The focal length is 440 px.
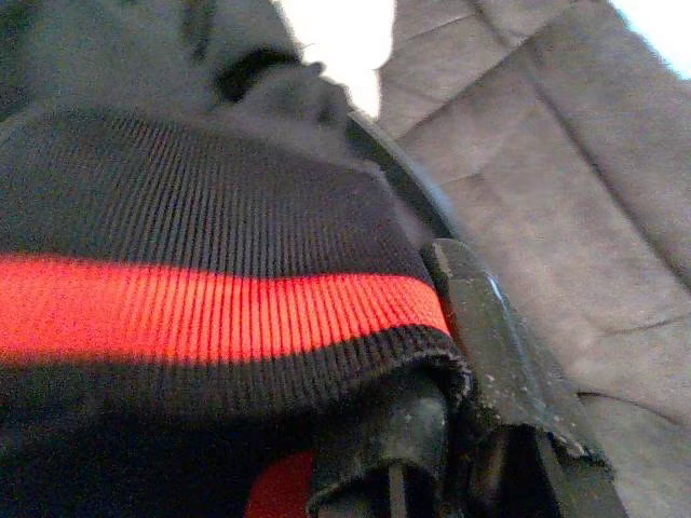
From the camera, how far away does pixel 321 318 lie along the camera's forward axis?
0.197 feet

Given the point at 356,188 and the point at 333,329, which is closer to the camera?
the point at 333,329

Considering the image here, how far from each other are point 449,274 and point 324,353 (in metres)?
0.026

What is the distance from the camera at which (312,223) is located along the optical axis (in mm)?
74

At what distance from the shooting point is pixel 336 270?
6.6 centimetres

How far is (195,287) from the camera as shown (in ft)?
0.201

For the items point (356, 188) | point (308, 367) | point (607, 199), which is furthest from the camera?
point (607, 199)

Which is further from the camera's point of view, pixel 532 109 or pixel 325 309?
pixel 532 109

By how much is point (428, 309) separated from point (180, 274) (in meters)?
0.035

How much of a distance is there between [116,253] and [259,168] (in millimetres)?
31

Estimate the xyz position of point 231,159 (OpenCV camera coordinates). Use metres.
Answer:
(-0.022, -0.018, 0.082)

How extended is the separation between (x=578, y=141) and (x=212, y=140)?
35.96 inches

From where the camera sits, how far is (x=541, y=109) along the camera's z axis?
84.8cm

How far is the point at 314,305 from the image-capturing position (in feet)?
0.202

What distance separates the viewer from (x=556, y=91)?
84.2 centimetres

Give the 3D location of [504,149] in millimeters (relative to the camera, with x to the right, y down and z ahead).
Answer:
(309, -206, 862)

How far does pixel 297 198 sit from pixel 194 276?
0.025 meters

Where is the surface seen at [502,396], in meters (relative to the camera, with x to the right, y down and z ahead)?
(0.020, 0.018, 0.056)

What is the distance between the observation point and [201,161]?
78 millimetres

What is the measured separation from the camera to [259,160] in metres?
0.084

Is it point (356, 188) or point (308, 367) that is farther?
point (356, 188)

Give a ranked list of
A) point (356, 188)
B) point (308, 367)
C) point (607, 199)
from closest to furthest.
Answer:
point (308, 367), point (356, 188), point (607, 199)
